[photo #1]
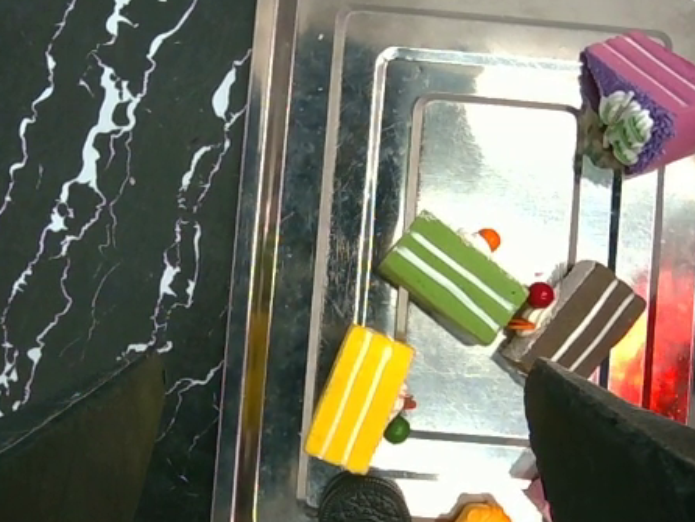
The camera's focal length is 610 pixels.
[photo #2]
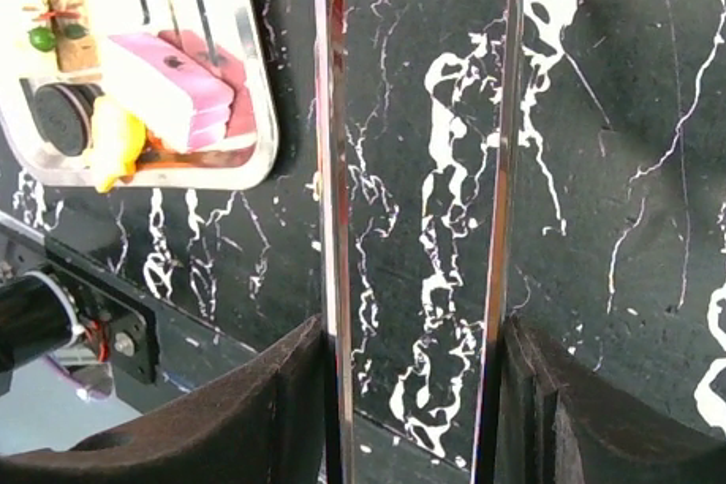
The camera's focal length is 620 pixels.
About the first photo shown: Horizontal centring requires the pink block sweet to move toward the left.
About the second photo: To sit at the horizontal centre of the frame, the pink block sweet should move right.
